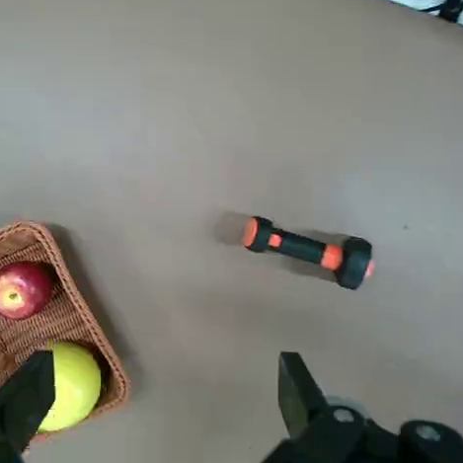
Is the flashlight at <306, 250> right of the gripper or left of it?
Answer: Right, I think.
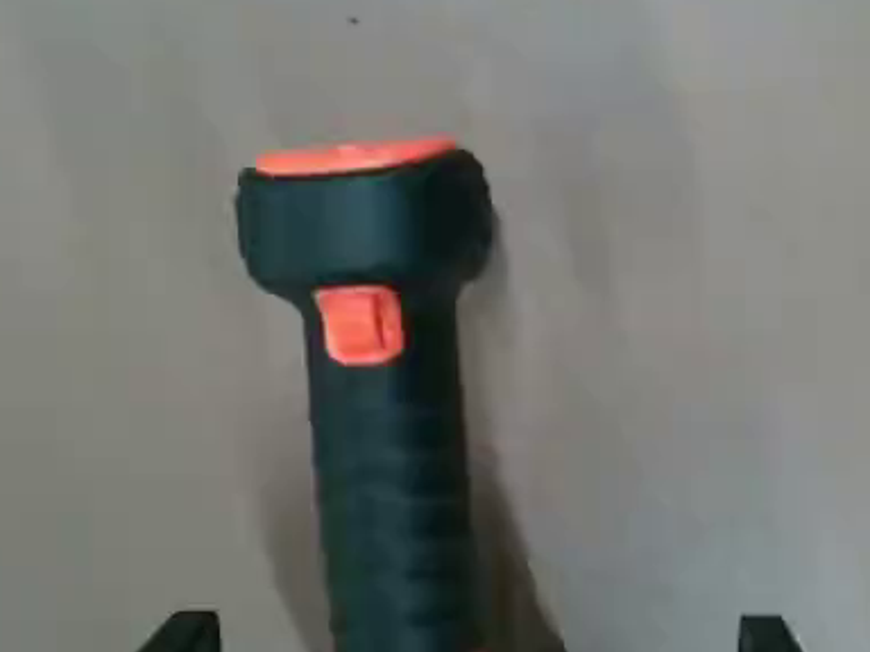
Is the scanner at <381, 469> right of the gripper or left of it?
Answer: Left, I think.
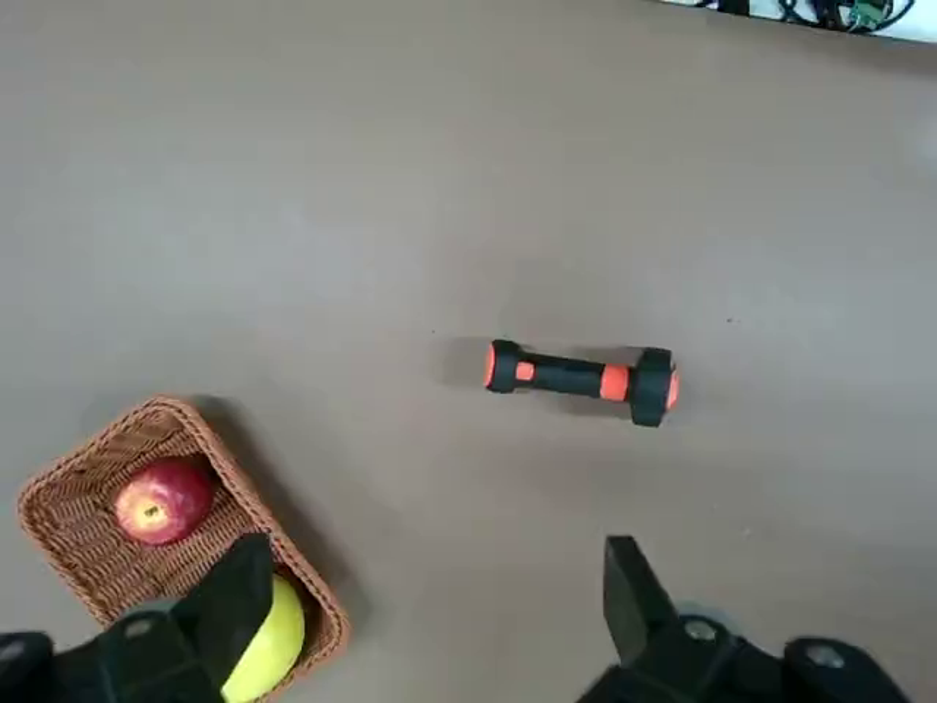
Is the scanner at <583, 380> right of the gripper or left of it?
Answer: Right, I think.
